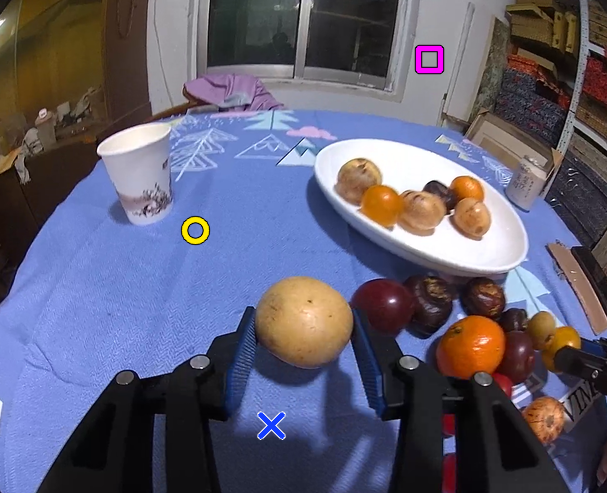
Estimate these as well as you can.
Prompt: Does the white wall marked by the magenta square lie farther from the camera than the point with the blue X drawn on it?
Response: Yep.

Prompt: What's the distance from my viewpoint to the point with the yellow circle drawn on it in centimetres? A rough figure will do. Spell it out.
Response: Twenty-two centimetres.

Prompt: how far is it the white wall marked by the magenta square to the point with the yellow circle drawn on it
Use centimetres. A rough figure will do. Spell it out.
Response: One hundred fifty-six centimetres.

